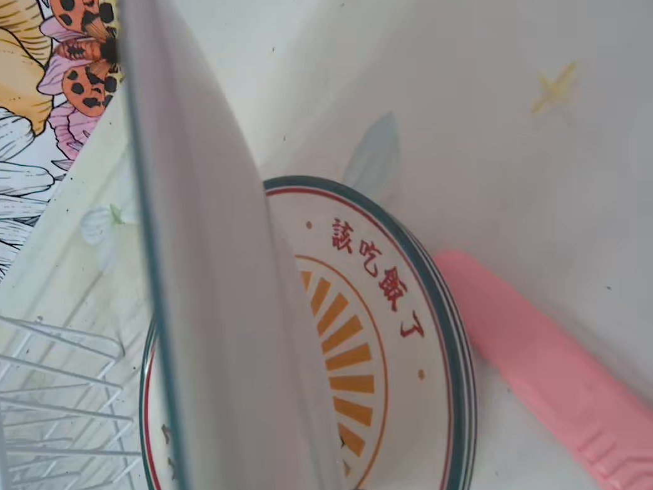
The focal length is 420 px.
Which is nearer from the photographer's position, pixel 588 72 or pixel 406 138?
pixel 588 72

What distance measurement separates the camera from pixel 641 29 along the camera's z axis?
0.561ft

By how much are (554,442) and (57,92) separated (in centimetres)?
49.4

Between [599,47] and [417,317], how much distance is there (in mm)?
128

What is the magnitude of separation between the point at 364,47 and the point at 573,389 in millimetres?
197

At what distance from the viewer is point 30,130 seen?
43.9 centimetres

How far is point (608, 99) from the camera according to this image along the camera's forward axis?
0.172 m

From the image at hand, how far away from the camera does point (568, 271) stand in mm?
167

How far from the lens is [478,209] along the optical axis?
0.194 meters

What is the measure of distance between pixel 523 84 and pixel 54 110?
0.444 metres

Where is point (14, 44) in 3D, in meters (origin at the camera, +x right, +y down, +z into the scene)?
(-0.276, -0.165, 0.384)

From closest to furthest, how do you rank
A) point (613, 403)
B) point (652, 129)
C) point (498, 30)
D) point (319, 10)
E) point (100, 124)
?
point (613, 403)
point (652, 129)
point (498, 30)
point (319, 10)
point (100, 124)

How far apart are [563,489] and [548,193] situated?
109mm

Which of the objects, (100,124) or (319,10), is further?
(100,124)

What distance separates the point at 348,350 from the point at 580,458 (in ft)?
0.320

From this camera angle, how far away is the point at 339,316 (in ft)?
0.664

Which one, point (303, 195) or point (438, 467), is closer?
point (438, 467)

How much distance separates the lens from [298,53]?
0.282m

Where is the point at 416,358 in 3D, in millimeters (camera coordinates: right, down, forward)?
(36, 44, 168)

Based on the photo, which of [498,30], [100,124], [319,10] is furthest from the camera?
[100,124]

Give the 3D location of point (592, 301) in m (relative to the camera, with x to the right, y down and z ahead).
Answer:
(0.102, 0.021, 0.160)

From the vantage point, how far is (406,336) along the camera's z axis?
175 millimetres

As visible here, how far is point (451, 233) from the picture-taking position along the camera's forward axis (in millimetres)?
198
